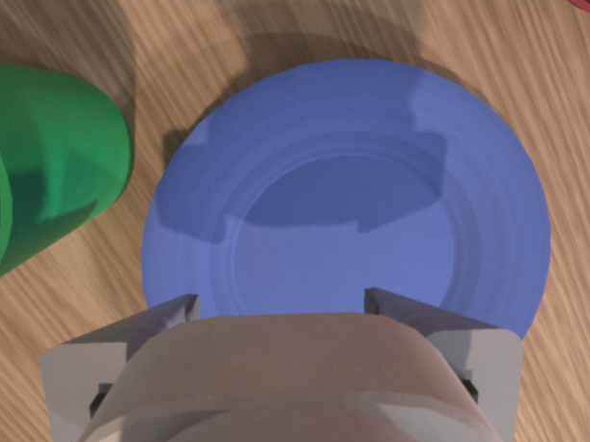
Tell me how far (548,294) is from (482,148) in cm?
10.0

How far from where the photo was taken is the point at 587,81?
0.20m

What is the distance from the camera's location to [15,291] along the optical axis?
0.702 ft

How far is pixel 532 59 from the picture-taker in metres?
0.20

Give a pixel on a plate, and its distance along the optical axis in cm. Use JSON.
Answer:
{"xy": [351, 201], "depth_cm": 20.7}

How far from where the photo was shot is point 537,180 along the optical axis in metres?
0.20

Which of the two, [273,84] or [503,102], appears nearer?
[273,84]

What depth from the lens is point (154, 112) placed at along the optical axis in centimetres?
19.3

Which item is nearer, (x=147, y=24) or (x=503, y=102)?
(x=147, y=24)

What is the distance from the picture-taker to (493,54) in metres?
0.20

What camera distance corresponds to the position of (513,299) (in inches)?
8.57

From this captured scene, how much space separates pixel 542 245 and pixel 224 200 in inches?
6.28

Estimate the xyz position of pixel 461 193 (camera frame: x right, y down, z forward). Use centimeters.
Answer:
(8.2, -1.4, 20.6)

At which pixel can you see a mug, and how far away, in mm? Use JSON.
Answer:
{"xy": [35, 161], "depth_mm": 114}

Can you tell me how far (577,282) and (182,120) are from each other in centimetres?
23.0

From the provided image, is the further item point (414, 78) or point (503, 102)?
point (503, 102)

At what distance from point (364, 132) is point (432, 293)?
9.6cm

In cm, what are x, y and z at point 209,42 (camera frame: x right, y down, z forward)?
(-4.0, -8.3, 18.6)

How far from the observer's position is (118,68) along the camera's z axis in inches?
7.35
